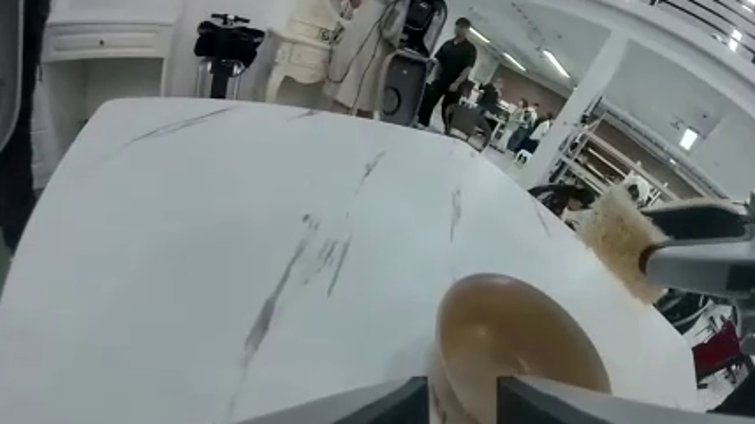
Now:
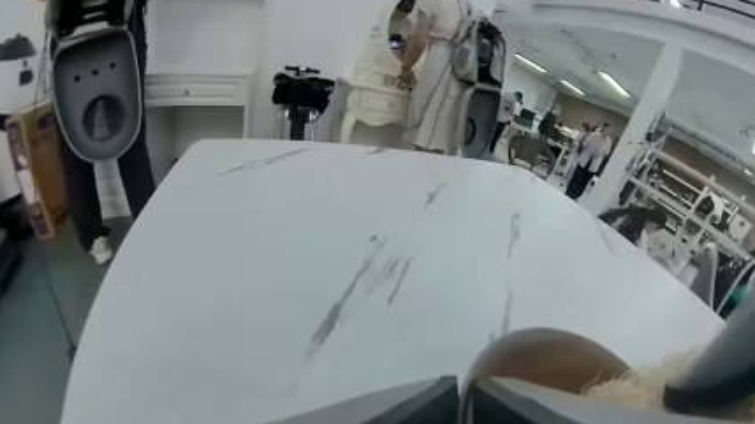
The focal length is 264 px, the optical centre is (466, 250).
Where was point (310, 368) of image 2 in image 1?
[250, 378]
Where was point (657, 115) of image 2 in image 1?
[594, 99]
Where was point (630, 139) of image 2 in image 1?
[566, 120]
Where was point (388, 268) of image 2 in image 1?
[324, 253]
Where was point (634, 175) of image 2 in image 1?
[566, 154]
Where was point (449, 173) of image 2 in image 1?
[388, 142]
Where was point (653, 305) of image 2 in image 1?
[585, 284]
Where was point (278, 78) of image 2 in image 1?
[203, 27]
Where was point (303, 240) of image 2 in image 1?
[226, 222]
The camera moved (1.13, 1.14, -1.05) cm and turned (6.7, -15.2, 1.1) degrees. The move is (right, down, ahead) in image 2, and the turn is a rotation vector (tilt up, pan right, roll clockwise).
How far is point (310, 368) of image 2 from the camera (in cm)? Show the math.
Same point in image 1: (250, 378)
Lens distortion: too large to triangulate
Depth by eye ≈ 12.7 cm
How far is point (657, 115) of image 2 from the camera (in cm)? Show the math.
Same point in image 1: (594, 99)
Lens distortion: too large to triangulate
Depth by eye ≈ 251.0 cm
